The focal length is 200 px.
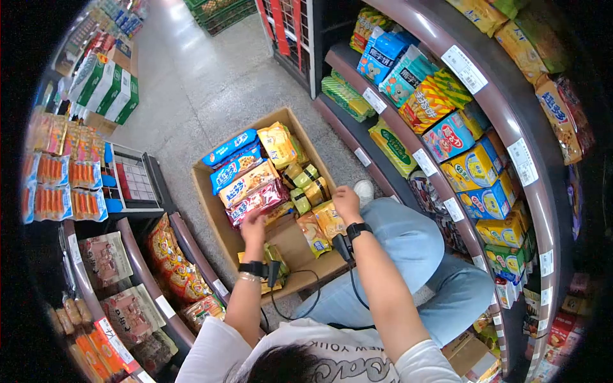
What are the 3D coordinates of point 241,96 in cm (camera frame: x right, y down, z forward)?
(-42.1, -50.9, 90.9)

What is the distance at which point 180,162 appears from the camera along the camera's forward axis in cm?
89.4

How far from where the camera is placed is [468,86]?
207mm

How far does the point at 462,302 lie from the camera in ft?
1.104

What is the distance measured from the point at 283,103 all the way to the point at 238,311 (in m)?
0.895

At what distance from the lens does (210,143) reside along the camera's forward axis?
88.7 centimetres

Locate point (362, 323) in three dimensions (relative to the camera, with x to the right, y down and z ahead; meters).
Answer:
(0.092, 0.289, 0.355)

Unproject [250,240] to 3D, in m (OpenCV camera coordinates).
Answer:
(-0.173, 0.120, 0.455)

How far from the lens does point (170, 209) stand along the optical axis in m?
0.777

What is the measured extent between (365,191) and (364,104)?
35.7 cm

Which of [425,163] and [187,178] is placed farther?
[187,178]

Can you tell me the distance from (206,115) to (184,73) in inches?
19.56

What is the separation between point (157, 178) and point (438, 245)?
4.205ft

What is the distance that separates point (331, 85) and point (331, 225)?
54.1 centimetres

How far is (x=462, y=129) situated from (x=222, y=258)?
106.2cm

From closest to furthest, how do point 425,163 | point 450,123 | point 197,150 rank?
point 450,123, point 425,163, point 197,150

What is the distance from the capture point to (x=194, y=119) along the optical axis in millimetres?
901

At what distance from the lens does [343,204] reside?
46.1cm

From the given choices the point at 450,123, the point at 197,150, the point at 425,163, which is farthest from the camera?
the point at 197,150

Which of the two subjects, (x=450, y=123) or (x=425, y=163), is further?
(x=425, y=163)

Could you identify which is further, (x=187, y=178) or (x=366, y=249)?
(x=187, y=178)

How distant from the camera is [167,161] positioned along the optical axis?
893mm

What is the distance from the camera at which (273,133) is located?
63.0 centimetres
